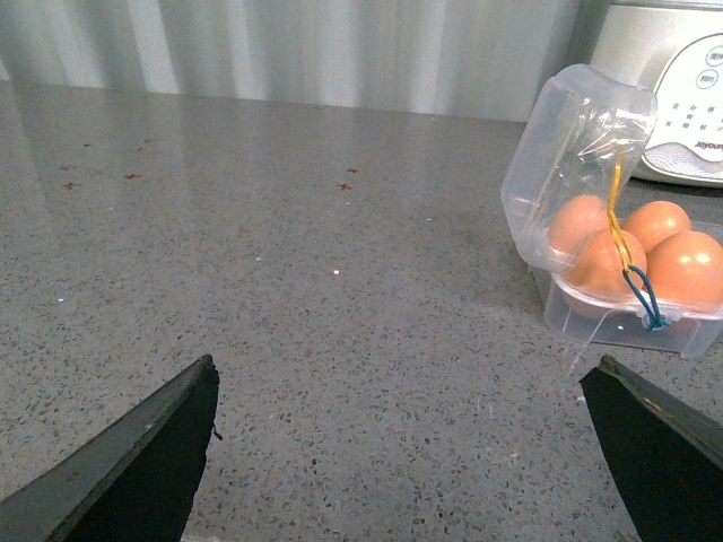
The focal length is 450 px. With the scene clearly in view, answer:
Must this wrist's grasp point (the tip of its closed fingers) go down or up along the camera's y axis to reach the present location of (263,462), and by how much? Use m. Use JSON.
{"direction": "down", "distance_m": 0.057}

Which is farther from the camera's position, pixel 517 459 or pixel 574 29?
pixel 574 29

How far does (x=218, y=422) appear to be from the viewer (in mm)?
207

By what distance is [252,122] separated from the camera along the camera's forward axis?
64.2 centimetres

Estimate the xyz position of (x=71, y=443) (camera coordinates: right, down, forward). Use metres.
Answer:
(-0.126, 0.072, 0.194)

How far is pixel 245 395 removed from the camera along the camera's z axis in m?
0.221

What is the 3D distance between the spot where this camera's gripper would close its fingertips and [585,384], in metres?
0.042

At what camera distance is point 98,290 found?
28.6 centimetres

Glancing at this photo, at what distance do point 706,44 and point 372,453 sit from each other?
47.4 centimetres

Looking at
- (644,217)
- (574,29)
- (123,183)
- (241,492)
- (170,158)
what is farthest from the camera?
(574,29)

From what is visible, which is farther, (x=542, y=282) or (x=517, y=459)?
(x=542, y=282)

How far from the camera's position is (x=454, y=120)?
0.715 metres

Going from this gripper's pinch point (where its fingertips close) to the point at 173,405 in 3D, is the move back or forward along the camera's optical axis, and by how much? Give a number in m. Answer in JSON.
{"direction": "back", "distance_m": 0.021}

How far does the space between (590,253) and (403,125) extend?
47.1 centimetres

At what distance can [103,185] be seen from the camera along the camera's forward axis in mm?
425

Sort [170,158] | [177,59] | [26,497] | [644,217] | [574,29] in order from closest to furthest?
1. [26,497]
2. [644,217]
3. [170,158]
4. [574,29]
5. [177,59]

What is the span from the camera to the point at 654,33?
0.436 meters

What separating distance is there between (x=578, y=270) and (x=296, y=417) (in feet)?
0.580

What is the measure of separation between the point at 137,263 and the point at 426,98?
1.863 ft

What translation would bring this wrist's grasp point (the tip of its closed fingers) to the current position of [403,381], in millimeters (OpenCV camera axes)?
(13, 32, 132)

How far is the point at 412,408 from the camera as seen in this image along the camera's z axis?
0.220 metres

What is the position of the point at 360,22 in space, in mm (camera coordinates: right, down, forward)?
(0, -392, 685)

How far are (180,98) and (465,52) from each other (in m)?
0.466

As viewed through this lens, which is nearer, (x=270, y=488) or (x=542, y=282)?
(x=270, y=488)

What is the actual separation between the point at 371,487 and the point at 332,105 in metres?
0.682

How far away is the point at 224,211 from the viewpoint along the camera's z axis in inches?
15.36

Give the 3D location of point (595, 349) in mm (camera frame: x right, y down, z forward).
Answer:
(137, 42, 263)
